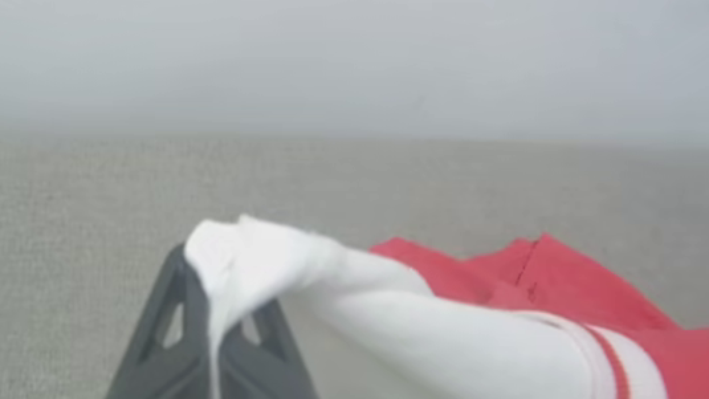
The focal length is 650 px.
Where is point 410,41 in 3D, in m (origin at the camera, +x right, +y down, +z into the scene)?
(0.050, -0.150, 0.639)

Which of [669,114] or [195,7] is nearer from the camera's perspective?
[195,7]

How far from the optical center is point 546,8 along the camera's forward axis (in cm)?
65.9

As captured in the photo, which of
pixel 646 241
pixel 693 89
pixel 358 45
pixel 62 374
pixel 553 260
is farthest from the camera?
pixel 693 89

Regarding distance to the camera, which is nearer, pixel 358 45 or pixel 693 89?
pixel 358 45

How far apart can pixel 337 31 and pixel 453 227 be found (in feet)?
0.851

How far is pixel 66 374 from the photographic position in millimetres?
279

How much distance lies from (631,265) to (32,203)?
1.223 feet

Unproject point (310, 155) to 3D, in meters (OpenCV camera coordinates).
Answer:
(-0.032, -0.032, 0.471)

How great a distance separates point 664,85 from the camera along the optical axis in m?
0.768

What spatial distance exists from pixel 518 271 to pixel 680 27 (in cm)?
45.1

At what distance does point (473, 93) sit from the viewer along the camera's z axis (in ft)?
2.298

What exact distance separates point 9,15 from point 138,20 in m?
0.107

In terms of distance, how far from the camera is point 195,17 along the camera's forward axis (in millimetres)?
557

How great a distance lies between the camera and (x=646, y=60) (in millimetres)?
738

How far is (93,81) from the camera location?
0.566 meters

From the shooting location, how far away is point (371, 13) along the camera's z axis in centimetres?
60.8

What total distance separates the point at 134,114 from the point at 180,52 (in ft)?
0.256

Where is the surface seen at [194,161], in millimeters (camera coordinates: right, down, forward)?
(-110, -27, 435)

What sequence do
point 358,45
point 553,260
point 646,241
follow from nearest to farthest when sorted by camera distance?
point 553,260
point 646,241
point 358,45

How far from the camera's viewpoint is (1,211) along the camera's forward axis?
1.152ft

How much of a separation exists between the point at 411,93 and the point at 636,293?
33.0 centimetres

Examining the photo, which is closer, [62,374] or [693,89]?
[62,374]
